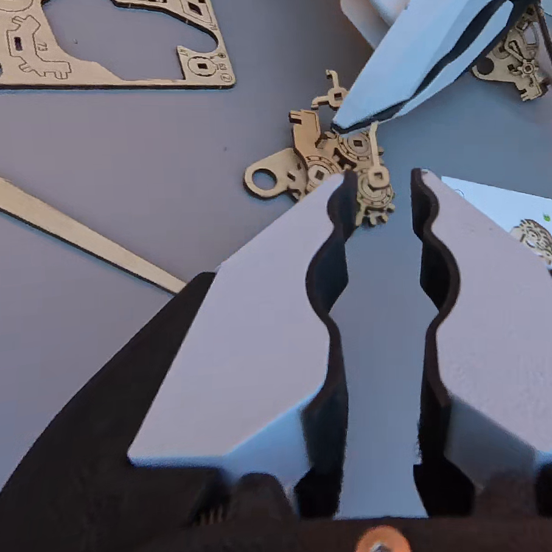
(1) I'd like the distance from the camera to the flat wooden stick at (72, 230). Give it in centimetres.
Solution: 17.6
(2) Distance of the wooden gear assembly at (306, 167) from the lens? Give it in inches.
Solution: 7.8
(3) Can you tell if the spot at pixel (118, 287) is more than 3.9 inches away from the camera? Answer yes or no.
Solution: yes
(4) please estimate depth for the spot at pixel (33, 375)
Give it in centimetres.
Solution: 16.2
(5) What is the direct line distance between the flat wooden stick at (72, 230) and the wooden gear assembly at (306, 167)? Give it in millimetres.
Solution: 84
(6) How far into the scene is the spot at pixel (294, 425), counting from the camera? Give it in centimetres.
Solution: 7.2
